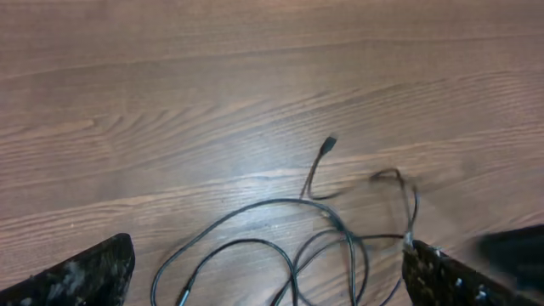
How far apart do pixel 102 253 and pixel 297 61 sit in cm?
47.0

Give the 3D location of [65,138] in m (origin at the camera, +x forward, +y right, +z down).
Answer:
(0.388, -0.294, -0.021)

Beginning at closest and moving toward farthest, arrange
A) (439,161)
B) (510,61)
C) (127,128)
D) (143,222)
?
(143,222), (127,128), (439,161), (510,61)

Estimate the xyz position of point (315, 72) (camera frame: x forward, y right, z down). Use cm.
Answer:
(49.7, 7.7, -14.5)

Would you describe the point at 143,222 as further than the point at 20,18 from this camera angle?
No

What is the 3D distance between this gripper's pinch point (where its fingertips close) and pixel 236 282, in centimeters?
32.4

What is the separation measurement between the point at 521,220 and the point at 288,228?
1.428 ft

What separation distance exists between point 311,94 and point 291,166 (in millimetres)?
135

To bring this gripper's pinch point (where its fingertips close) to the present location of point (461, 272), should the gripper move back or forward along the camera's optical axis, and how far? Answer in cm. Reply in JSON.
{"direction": "back", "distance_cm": 2.5}

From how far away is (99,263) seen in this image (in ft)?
0.247

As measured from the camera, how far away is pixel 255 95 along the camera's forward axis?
0.462 meters

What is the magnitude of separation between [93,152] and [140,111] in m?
0.088

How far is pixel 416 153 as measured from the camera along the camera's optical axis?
491mm

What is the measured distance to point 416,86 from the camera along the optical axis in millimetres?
532

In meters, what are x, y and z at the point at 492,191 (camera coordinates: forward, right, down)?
(0.501, 0.402, 0.070)

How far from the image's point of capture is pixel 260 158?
0.434 metres

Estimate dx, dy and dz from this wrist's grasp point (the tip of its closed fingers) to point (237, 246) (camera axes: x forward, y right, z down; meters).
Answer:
(0.299, -0.049, 0.098)

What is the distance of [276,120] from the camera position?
1.500ft

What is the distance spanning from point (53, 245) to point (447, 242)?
585 mm

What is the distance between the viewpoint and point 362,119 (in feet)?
1.604

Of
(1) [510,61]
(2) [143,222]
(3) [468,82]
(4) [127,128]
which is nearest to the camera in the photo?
(2) [143,222]

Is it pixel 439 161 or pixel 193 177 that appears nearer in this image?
pixel 193 177

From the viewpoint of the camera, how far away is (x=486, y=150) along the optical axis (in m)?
0.523

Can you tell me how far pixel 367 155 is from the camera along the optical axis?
47.2 centimetres

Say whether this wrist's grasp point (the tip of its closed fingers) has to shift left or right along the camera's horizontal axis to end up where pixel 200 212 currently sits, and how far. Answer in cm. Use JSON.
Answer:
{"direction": "left", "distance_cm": 10.3}

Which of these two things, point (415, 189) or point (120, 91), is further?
point (415, 189)

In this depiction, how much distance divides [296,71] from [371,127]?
16.6 centimetres
